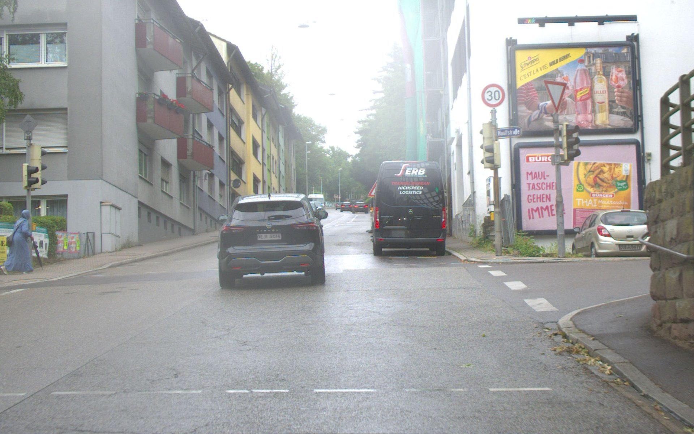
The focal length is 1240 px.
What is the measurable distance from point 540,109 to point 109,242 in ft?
46.8

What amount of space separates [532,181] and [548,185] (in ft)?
1.65

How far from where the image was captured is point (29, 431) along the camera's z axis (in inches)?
331

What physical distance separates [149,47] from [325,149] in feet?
88.8

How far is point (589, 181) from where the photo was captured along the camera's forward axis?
3788cm

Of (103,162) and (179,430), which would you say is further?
(103,162)

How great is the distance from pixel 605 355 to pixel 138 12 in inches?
1399

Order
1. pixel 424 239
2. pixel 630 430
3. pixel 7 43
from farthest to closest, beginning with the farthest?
pixel 7 43
pixel 424 239
pixel 630 430

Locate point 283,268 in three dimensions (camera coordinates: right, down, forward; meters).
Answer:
(-0.99, 0.90, 20.26)

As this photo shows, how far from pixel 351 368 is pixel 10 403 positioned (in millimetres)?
3200

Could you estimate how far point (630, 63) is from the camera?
125 feet

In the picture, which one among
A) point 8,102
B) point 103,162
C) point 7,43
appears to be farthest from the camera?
point 7,43

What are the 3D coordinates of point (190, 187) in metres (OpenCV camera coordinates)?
(-6.98, -1.11, 55.99)

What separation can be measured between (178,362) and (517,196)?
2359 centimetres

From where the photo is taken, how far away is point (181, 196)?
53680mm

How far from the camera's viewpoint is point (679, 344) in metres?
12.0

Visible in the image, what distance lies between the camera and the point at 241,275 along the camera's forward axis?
20382 mm

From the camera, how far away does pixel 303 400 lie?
9.52 meters

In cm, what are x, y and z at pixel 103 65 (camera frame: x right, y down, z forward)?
(-781, -473, 4020)

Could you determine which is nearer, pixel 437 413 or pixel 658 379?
pixel 437 413

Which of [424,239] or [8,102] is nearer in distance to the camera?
[424,239]

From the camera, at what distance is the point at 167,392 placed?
33.1 ft

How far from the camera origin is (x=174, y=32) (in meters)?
47.3
